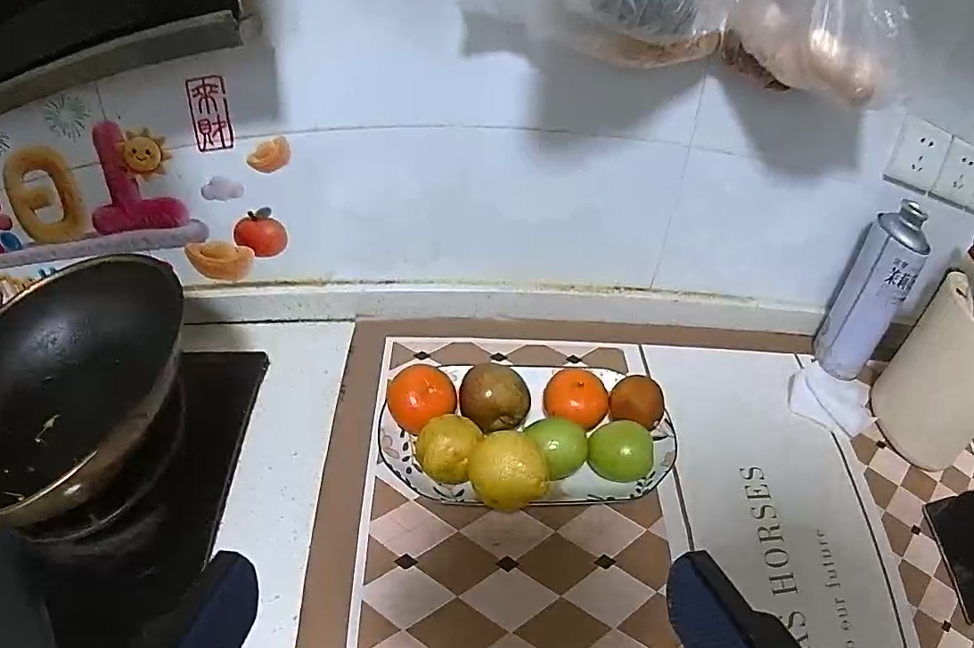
How far is the big lemon at pixel (507, 469) located from the dark stove at pixel (27, 605)? -> roughly 47 centimeters
the big lemon at pixel (507, 469) how wide -> roughly 6 centimeters
